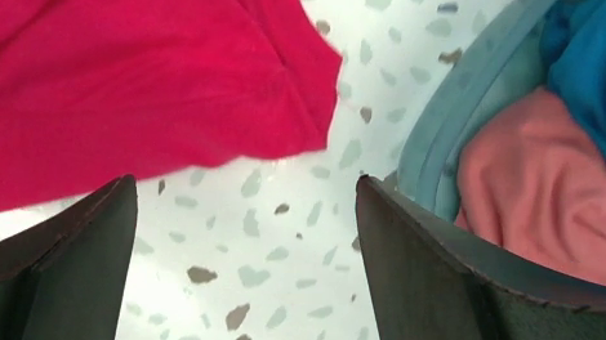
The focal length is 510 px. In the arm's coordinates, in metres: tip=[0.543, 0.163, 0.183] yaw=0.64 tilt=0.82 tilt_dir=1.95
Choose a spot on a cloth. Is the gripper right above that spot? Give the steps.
Cloth: pixel (66, 14)
Spot straight below the gripper: (176, 132)
Error right in the image ≈ -0.059 m
Error up in the image ≈ 0.066 m
Image right, in the arm's axes = (cos(yaw), sin(yaw)) = (cos(0.64), sin(0.64)) = (0.802, 0.597)
Image up, in the arm's axes = (-sin(yaw), cos(yaw)) = (-0.597, 0.802)
Move = error right × image right + error up × image up = -0.059 × (0.802, 0.597) + 0.066 × (-0.597, 0.802) = (-0.087, 0.018) m
Goal = tip + move = (0.543, 0.163) + (-0.087, 0.018) = (0.456, 0.181) m
Length of the move = √((-0.087)² + 0.018²) = 0.089 m
Lined up (within 0.02 m)? 0.089 ≥ 0.02, so no
